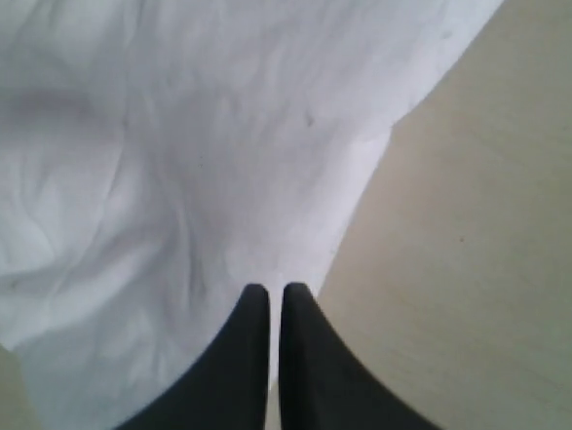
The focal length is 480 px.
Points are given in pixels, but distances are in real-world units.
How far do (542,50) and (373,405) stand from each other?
0.474 ft

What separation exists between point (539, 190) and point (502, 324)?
0.05 meters

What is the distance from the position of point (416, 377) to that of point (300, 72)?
0.430 feet

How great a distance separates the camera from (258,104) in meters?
0.21

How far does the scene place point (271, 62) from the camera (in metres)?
0.21

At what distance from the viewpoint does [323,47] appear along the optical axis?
0.652 feet

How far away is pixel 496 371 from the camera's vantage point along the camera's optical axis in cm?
17.5

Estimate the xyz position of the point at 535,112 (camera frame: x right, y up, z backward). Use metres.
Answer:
(0.085, 0.035, -0.165)

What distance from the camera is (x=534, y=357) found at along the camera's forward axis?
0.17 meters

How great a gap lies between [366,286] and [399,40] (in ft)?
0.32

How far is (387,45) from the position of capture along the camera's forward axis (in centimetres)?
18.7

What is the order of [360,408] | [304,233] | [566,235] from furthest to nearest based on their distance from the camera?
[304,233] > [566,235] > [360,408]

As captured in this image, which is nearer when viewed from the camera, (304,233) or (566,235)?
(566,235)

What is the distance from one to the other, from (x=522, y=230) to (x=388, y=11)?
0.315ft

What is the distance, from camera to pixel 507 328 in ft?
0.57

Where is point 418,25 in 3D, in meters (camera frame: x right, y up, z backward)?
(0.050, 0.072, -0.181)

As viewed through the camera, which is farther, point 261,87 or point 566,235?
point 261,87

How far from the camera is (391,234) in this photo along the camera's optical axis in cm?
19.0

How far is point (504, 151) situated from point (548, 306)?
0.05 metres

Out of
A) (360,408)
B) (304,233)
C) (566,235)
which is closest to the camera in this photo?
(360,408)

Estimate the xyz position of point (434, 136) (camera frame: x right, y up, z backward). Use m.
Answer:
(0.055, 0.030, -0.180)

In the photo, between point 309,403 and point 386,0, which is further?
point 386,0

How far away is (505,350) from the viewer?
17.3 cm
